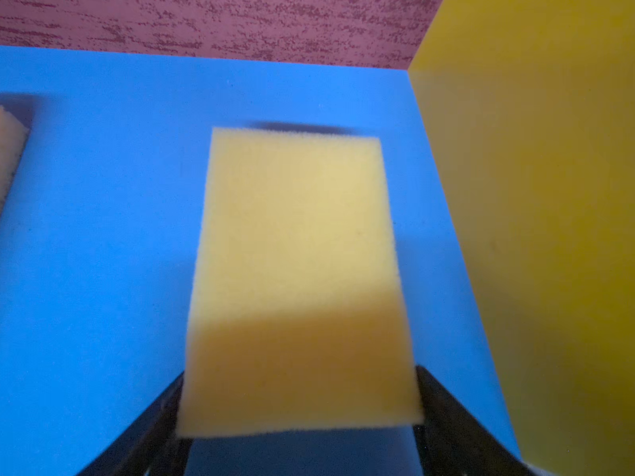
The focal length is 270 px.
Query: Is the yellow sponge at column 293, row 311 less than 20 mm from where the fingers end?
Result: No
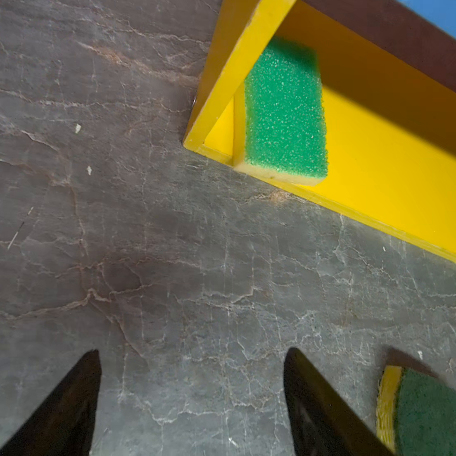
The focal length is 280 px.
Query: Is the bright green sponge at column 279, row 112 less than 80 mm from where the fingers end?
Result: No
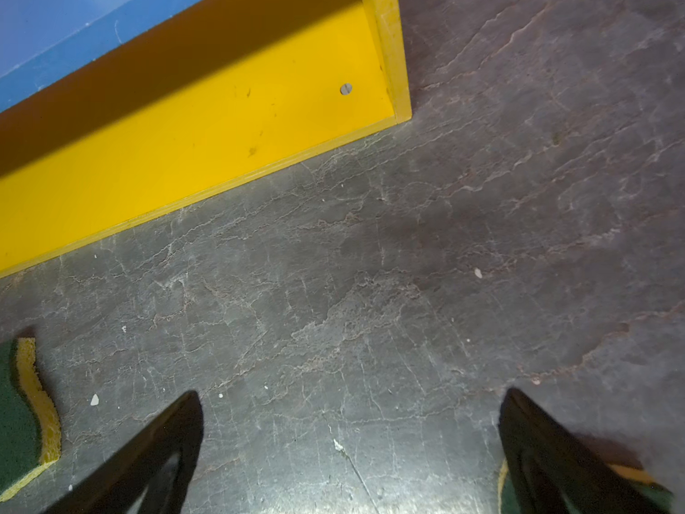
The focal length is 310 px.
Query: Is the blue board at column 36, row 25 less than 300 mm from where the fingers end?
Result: Yes
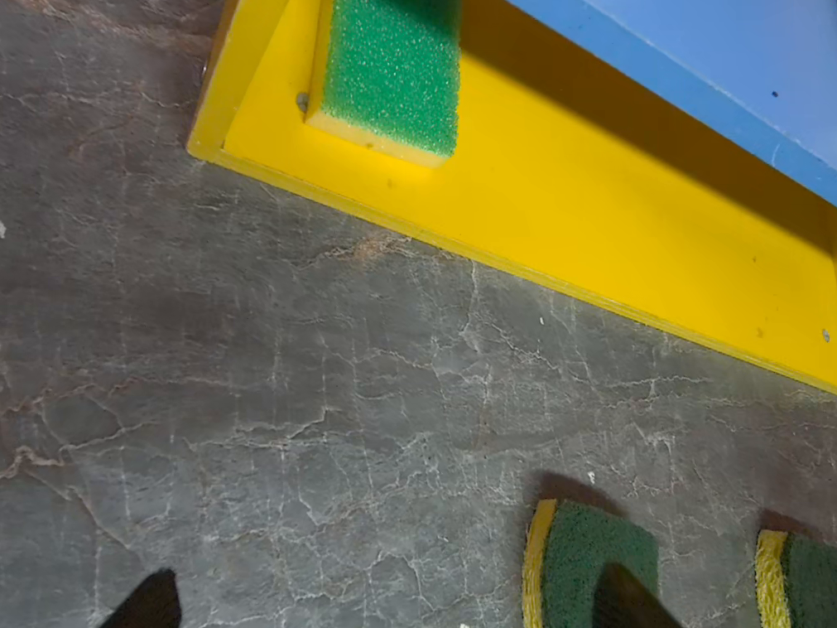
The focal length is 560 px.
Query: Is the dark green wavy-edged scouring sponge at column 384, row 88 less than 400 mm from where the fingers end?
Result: Yes
